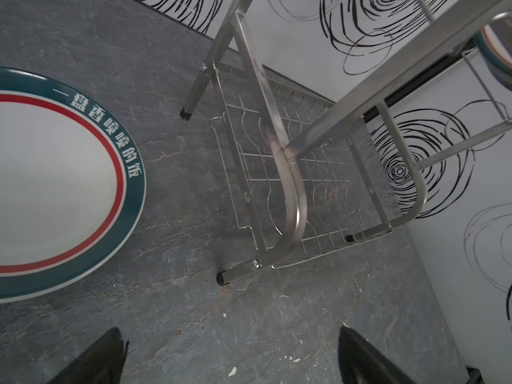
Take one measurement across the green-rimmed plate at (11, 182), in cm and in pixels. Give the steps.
Physical size: about 20.1 cm
Edges: (25, 71), (25, 298)
Size in the image = 298 - 71 = 227 px
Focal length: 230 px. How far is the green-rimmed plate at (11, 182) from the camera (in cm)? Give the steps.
Depth = focal length * physical size / size in the image = 230 * 20.1 / 227 = 20.4 cm
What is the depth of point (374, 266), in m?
0.485
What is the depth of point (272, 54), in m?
0.556
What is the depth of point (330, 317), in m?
0.363
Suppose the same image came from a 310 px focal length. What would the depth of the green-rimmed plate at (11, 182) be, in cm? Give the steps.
Depth = focal length * physical size / size in the image = 310 * 20.1 / 227 = 27.4 cm
